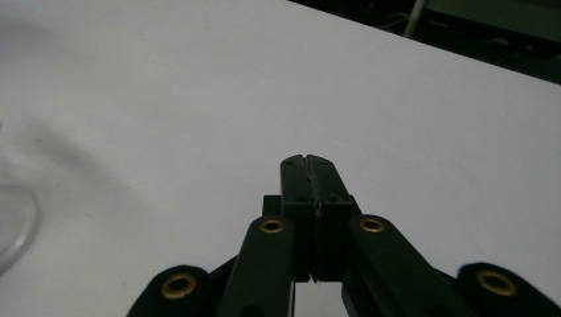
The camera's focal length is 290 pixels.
Query: Need depth of the spot at pixel (238, 120) from the camera.
Result: Around 23.7 centimeters
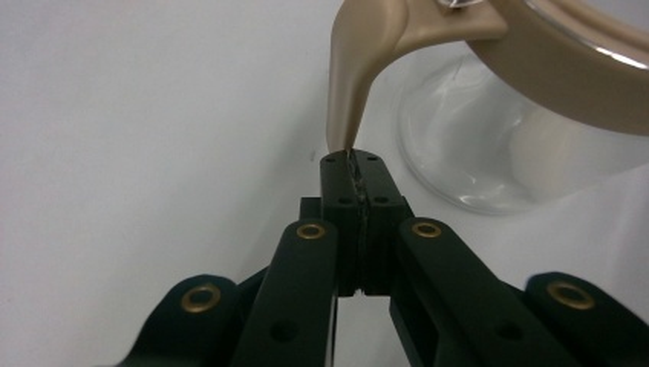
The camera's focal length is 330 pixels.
Query: Need depth of the spot at pixel (184, 179) from the camera.
Result: Around 14.8 centimeters
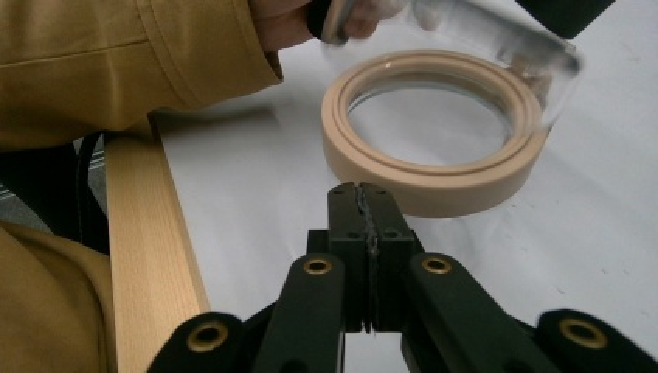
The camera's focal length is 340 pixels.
Query: Need depth of the spot at pixel (534, 209) from the camera.
Result: Around 19.8 centimeters
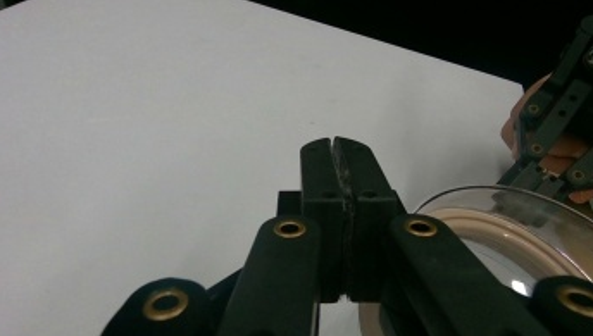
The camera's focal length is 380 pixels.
Query: Need depth of the spot at pixel (280, 69) from the camera.
Result: Around 37.0 centimeters
